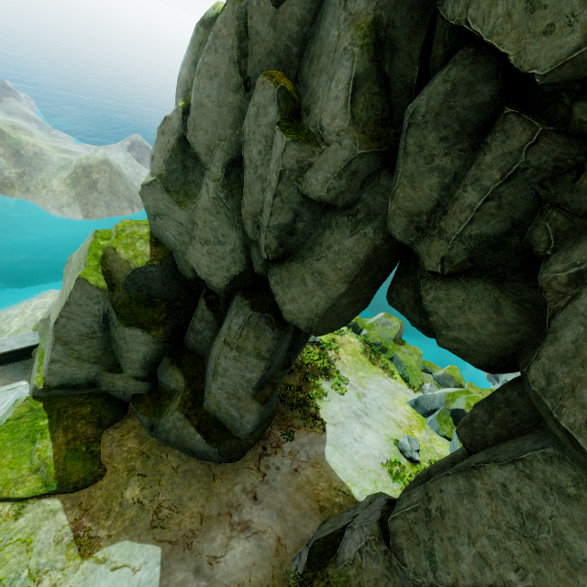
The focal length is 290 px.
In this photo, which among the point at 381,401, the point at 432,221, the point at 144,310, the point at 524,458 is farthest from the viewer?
the point at 381,401

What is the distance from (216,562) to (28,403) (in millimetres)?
8733

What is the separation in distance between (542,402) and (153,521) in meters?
11.7

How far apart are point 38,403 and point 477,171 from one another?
1487 centimetres

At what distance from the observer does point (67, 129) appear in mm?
60188

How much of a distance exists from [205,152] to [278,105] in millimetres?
2606

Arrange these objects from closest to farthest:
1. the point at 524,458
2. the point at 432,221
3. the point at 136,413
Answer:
the point at 524,458
the point at 432,221
the point at 136,413

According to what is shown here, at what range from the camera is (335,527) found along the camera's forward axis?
26.5 feet

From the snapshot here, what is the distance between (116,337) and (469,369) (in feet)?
147

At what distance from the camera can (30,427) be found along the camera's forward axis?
10188 millimetres

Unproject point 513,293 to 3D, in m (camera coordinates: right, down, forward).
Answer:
(3.05, -0.01, 4.07)

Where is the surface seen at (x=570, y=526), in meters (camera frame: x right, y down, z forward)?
(2.71, 2.28, 2.87)

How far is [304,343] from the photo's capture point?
10742 millimetres

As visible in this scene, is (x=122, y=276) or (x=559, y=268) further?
(x=122, y=276)

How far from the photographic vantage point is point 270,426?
1303 cm

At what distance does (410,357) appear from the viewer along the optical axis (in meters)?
25.7

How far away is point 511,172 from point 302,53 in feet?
14.7

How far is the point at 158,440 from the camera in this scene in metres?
11.4

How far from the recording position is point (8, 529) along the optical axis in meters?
8.49

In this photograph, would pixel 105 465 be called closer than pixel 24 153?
Yes

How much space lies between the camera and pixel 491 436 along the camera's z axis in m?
4.96

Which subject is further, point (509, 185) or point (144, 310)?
point (144, 310)

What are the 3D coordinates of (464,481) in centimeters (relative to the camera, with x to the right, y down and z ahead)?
(241, 265, 413)
